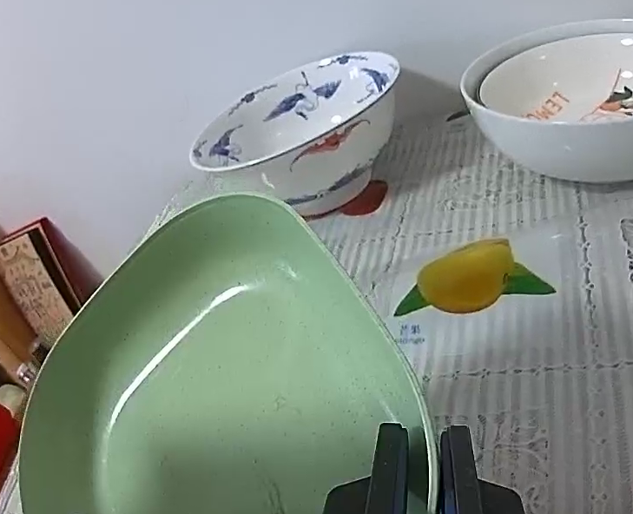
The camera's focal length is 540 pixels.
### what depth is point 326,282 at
The depth of point 326,282 is 150 millimetres.

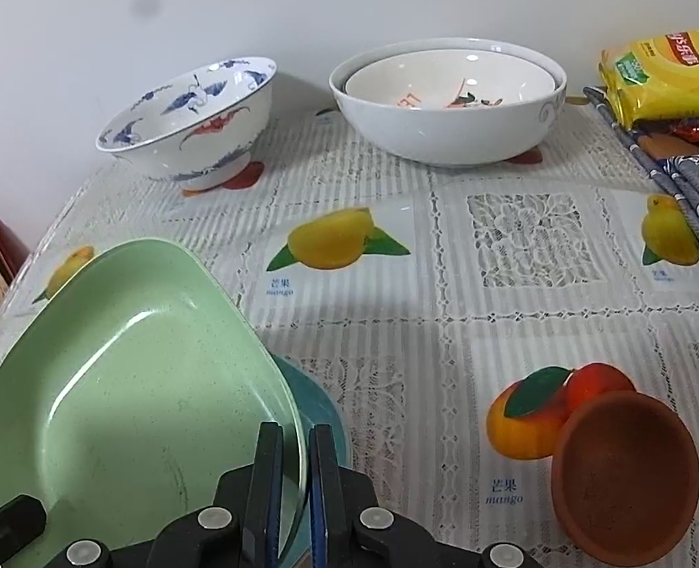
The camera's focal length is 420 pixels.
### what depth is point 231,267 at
The depth of point 231,267 is 277 millimetres.

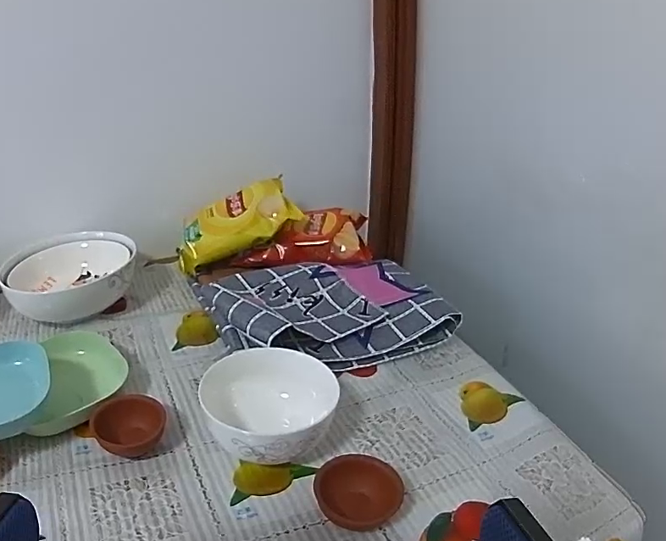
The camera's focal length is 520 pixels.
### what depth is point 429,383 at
The depth of point 429,383 is 554 millimetres.

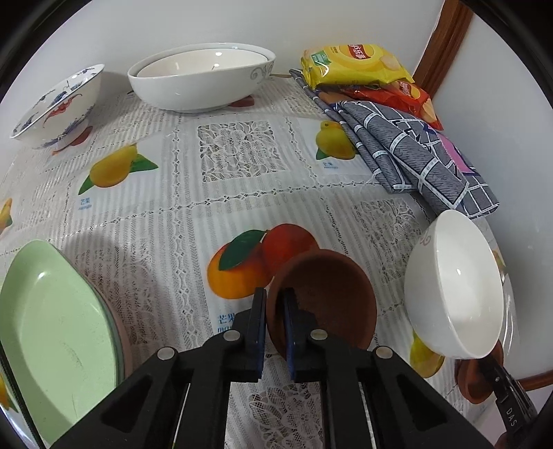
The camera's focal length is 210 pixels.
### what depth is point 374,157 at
The depth of point 374,157 is 200 millimetres.

